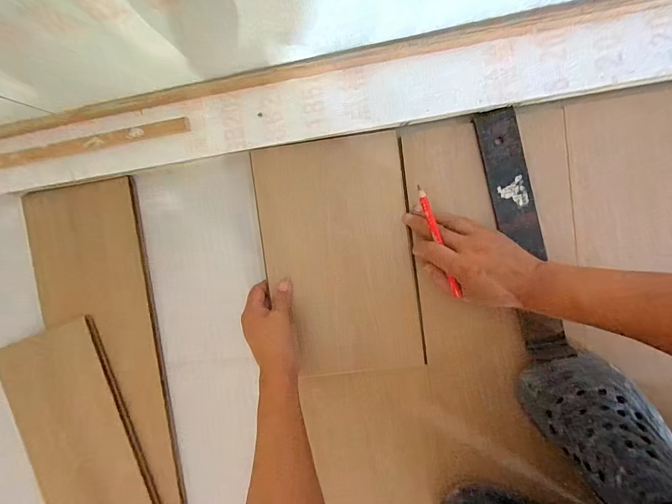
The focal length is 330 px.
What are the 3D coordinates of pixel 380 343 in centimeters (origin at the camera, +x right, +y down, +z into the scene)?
(6.4, 12.9, 46.7)

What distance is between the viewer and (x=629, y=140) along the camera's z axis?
41.0cm

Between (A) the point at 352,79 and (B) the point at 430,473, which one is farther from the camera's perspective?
(B) the point at 430,473

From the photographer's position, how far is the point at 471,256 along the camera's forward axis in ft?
1.26

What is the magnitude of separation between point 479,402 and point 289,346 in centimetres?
27.9

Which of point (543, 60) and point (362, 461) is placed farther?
point (362, 461)

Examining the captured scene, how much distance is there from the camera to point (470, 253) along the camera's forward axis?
1.269ft

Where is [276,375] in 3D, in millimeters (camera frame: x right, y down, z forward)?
(-70, 147, 392)

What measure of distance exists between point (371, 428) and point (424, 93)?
47.0 cm

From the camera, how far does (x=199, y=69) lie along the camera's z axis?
1.275 feet

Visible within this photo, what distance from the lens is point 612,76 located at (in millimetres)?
390

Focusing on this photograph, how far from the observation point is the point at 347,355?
0.47 metres

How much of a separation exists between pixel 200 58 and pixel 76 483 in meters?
0.73

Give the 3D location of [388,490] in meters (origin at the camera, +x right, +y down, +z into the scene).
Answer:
(0.078, 0.353, 0.489)

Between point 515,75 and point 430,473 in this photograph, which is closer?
point 515,75

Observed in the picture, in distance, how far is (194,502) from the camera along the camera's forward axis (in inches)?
21.61

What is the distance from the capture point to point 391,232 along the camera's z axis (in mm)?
457

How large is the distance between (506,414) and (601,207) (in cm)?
30.2

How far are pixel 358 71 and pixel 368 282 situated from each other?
27.8 cm

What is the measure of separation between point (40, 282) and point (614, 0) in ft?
2.89

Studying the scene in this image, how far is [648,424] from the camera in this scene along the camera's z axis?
0.38 metres
